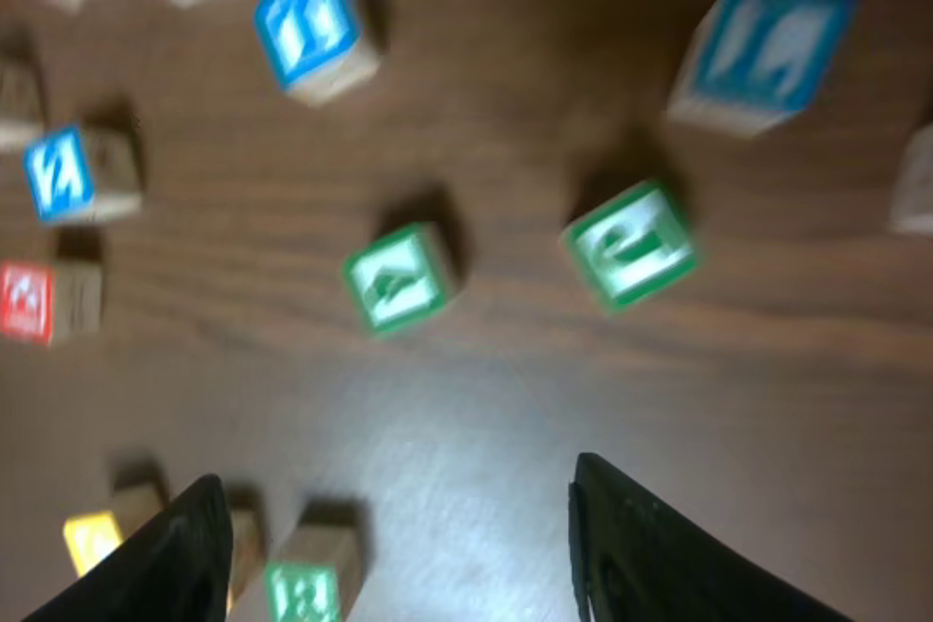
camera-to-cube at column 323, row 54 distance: 18.8 cm
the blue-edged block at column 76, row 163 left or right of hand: left
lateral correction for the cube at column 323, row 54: left
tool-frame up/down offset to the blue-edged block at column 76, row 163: 3.2 cm up
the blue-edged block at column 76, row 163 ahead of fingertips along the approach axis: 15.4 cm
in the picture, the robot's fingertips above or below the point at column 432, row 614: above
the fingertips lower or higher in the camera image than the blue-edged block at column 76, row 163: lower
